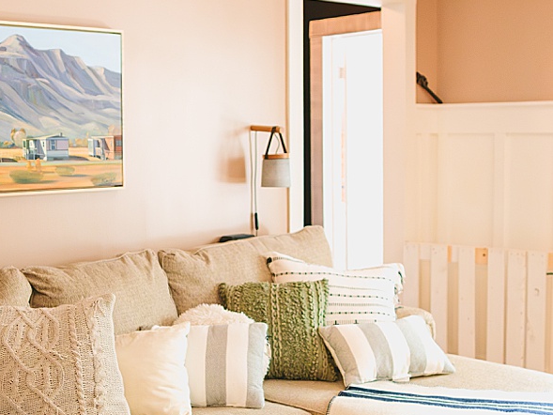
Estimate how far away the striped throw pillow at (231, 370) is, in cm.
311.9
